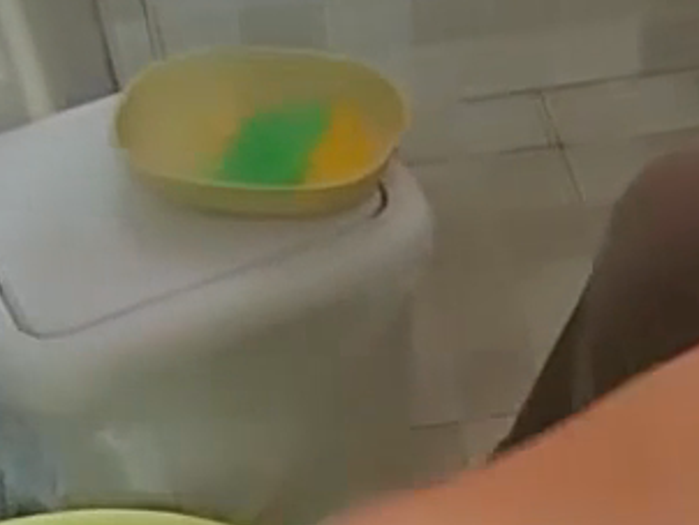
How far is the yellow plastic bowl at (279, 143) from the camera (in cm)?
69.0
